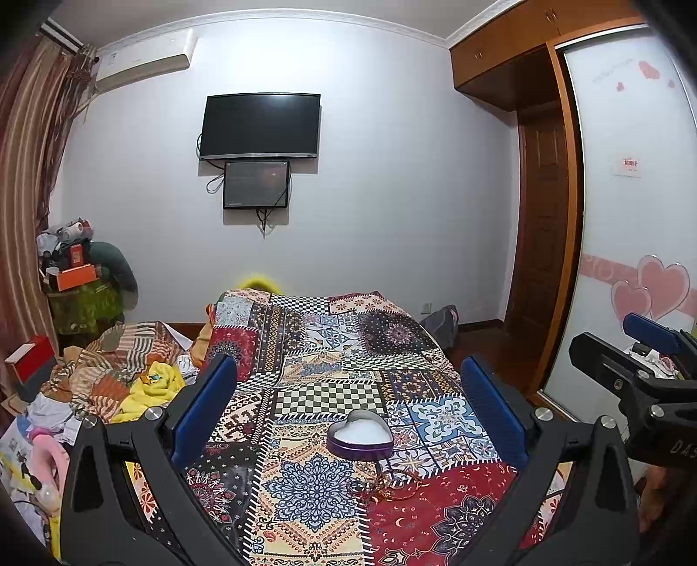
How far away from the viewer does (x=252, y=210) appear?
152.8 cm

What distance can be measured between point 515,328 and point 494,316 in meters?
0.272

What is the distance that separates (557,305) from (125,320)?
8.841ft

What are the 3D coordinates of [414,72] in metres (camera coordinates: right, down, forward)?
(0.486, -1.565, 1.511)

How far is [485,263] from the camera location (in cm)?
205.8

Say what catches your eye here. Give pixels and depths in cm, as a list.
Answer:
- heart-shaped tin (361, 434): 36.3 cm
- patchwork bedspread (313, 383): 52.0 cm

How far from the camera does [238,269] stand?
5.226 ft

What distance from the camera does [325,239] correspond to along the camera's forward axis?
168.6 cm

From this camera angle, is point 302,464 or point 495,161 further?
point 495,161

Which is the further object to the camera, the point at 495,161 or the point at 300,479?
the point at 495,161

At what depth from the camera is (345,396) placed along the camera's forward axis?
1.625 feet

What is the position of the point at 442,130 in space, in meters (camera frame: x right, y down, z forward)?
(0.693, -1.117, 1.681)

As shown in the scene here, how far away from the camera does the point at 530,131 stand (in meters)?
1.629

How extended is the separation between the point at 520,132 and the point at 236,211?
2396mm

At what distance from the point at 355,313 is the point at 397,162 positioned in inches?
45.92

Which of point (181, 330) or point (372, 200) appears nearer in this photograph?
point (181, 330)

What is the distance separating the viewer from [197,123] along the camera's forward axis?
128.1 cm

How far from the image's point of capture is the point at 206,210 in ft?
4.757
